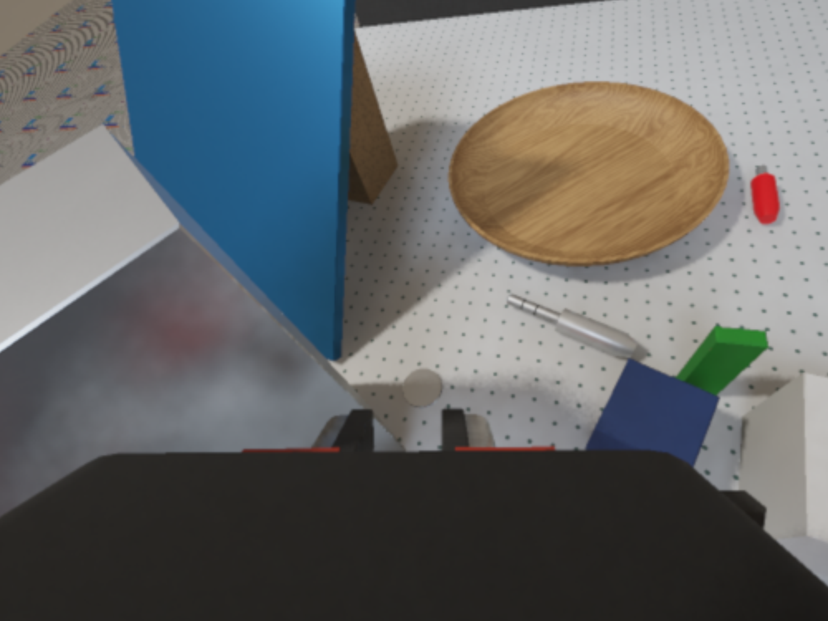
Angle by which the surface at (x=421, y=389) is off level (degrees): 0
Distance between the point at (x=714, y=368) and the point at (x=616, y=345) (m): 0.040
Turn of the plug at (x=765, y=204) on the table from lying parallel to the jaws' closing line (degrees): 74
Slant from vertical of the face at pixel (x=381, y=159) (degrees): 0
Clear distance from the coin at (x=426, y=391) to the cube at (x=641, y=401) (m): 0.071
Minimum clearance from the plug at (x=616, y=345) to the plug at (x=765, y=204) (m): 0.103
